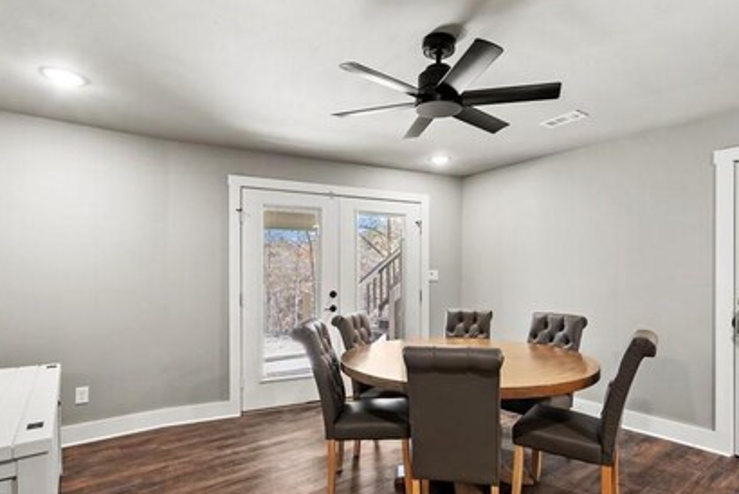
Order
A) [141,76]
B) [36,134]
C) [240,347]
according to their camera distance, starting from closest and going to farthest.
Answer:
[141,76], [36,134], [240,347]

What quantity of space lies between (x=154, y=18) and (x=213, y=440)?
2768 mm

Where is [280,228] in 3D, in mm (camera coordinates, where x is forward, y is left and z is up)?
(4194, 824, 152)

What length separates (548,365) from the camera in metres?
2.34

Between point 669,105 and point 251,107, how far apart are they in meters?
2.83

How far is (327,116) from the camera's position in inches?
127

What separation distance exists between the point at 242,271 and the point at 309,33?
93.0 inches

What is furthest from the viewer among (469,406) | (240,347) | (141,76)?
(240,347)

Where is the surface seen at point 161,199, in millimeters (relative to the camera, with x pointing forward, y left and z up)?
(3756, 1707, 369)

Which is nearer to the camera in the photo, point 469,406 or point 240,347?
point 469,406

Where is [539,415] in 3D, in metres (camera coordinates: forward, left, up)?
(2.22, -0.93, -0.92)

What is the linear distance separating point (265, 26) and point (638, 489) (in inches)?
126

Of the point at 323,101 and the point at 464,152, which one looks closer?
the point at 323,101

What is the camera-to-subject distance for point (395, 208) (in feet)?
15.6

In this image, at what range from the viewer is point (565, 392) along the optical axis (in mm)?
1955

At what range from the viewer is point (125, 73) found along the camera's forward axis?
2.62 m

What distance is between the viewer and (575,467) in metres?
2.63

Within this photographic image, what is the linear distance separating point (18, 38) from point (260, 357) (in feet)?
9.02

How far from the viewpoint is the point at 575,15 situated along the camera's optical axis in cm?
195

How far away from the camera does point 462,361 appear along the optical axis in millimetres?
1772

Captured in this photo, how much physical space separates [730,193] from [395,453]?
2.99 metres

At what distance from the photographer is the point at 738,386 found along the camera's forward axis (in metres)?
2.80

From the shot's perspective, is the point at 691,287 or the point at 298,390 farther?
the point at 298,390
